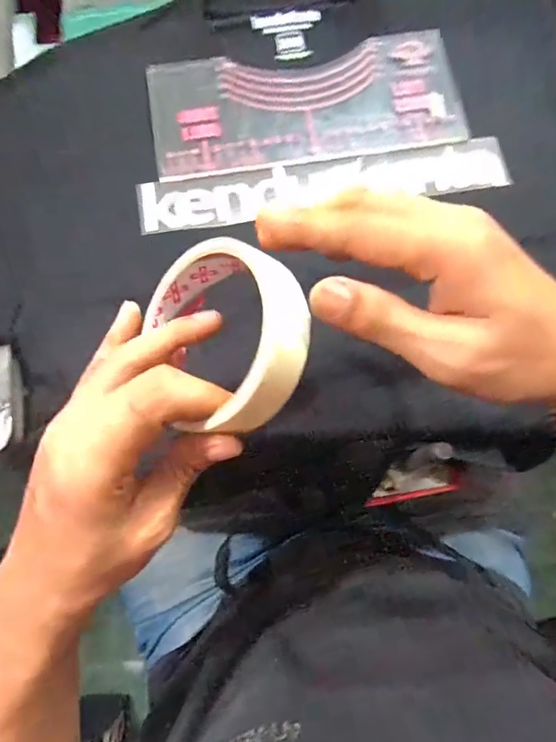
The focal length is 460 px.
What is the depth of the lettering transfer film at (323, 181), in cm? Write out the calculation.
Edges: (138, 210), (505, 161)
Physical span ≈ 30.1 cm
Span in the image = sqrt((505 - 138)^2 + (210 - 161)^2) = 370 px
Depth = focal length * physical span / span in the image = 460 * 30.1 / 370 = 37.4 cm
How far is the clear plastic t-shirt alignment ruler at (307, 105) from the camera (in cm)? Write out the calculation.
Edges: (152, 123), (455, 85)
Physical span ≈ 25.9 cm
Span in the image = sqrt((455 - 152)^2 + (123 - 85)^2) = 305 px
Depth = focal length * physical span / span in the image = 460 * 25.9 / 305 = 39.1 cm
